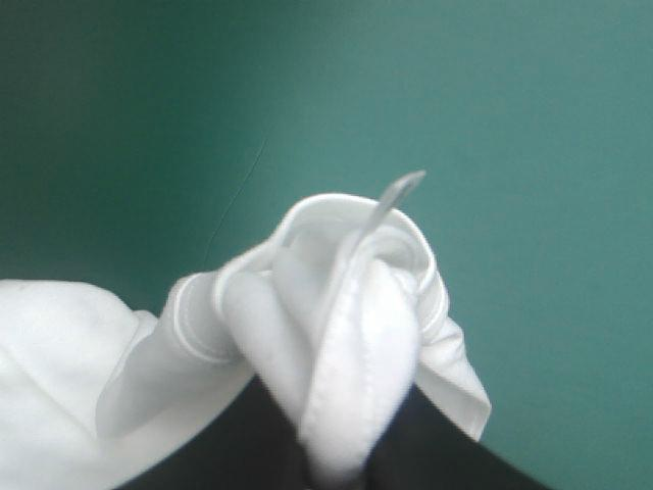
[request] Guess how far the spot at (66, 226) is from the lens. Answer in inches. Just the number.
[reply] 11.3
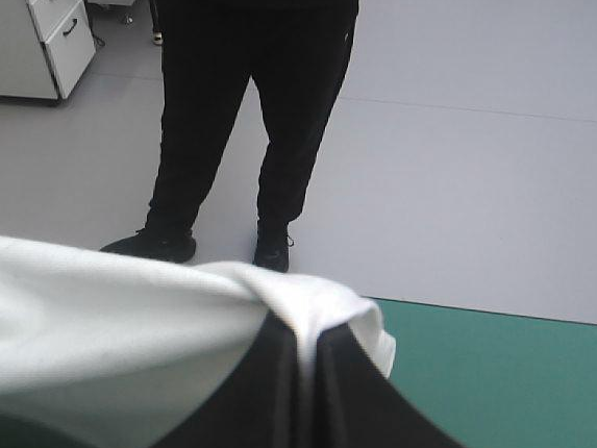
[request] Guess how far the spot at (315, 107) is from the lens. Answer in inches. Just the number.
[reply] 41.5
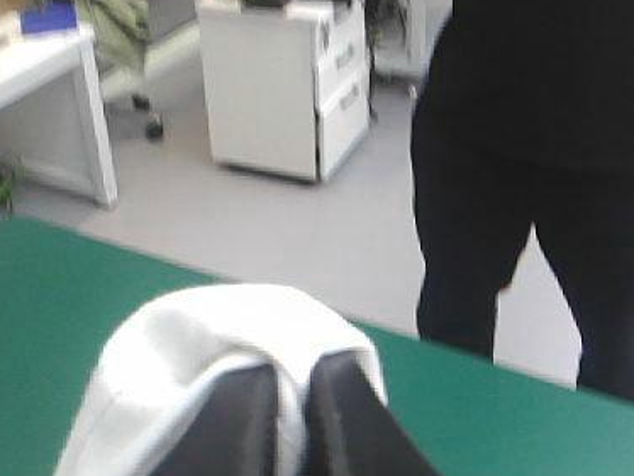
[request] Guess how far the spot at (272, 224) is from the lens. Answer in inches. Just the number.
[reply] 100.6
